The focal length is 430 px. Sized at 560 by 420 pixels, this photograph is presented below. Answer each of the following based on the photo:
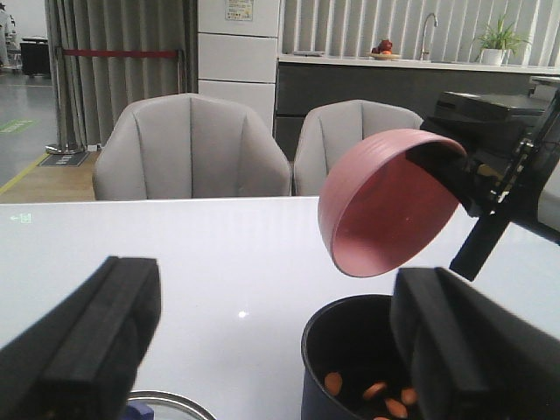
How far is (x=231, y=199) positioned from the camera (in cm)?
90.7

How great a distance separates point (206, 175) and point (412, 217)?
2.803ft

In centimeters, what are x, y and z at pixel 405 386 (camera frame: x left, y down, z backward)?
(-12.5, 19.6, -43.3)

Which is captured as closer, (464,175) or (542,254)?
(464,175)

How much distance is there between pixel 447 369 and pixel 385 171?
1.003ft

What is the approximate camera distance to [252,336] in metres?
0.499

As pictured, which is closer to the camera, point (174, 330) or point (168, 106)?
point (174, 330)

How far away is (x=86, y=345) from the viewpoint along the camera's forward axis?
7.2 centimetres

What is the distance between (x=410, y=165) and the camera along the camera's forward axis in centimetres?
36.7

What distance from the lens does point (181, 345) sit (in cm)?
48.0

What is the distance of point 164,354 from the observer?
0.464 meters

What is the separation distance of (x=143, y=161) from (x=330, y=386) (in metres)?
0.831

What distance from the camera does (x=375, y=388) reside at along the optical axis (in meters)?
0.424

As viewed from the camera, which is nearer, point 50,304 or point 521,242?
point 50,304

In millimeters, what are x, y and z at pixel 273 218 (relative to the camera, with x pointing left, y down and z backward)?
(14, 54, -826)

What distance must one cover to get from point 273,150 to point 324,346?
0.763 m

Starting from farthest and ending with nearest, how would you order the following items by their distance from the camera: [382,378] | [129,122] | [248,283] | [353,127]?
[353,127] → [129,122] → [248,283] → [382,378]

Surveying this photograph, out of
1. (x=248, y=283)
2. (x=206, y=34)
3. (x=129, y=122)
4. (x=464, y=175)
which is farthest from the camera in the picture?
(x=206, y=34)

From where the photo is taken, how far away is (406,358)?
103 mm

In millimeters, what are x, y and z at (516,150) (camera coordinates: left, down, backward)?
(-166, -28, -304)

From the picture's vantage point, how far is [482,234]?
12.40 inches

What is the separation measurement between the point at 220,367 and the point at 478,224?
294 millimetres

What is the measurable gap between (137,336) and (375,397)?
0.390 meters
